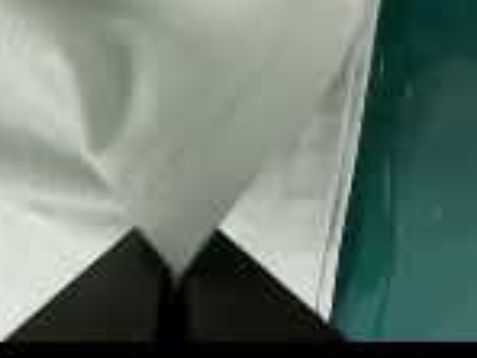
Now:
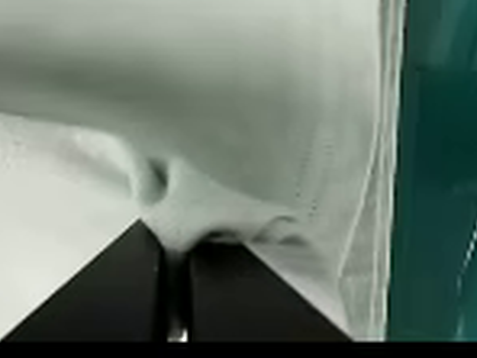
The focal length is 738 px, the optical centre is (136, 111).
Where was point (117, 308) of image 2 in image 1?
on the gripper
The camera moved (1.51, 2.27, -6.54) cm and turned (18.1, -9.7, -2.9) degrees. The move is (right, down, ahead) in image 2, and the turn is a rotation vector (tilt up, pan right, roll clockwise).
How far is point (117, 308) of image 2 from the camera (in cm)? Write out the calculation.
Same point in image 1: it moves with the camera, so can't triangulate
Estimated depth ≈ 11.6 cm
